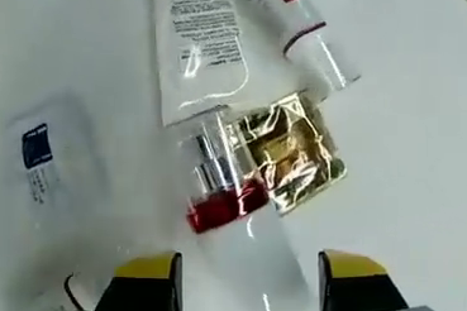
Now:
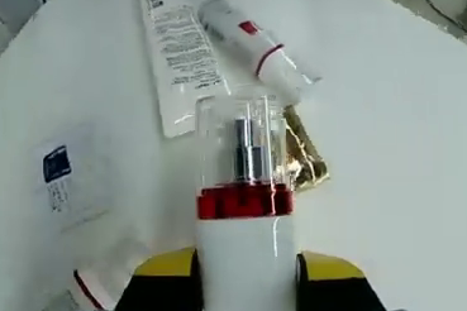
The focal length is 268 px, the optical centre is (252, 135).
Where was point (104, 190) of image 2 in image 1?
[90, 184]
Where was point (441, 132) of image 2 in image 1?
[461, 145]
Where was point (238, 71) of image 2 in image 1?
[263, 45]
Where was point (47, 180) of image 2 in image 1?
[27, 165]
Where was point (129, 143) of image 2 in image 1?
[120, 127]
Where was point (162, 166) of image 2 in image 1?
[157, 160]
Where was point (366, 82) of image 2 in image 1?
[402, 76]
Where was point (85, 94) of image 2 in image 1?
[71, 57]
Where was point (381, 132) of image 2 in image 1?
[405, 139]
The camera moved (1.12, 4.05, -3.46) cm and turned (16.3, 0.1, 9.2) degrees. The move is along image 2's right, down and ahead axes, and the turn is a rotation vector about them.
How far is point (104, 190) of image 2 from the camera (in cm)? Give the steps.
Same point in image 1: (90, 184)
Lens distortion: too large to triangulate
Estimated depth: about 14.6 cm
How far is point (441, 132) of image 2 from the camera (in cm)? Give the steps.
Same point in image 1: (461, 145)
Lens distortion: too large to triangulate
Estimated depth: about 24.8 cm
